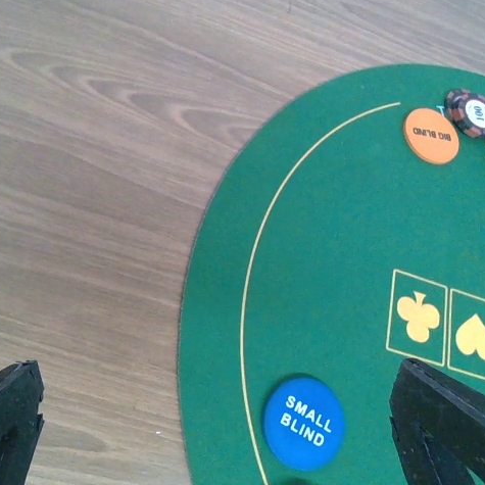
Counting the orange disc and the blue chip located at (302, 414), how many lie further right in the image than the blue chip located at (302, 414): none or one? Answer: one
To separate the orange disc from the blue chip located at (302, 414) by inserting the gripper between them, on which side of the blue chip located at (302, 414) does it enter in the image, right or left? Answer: right
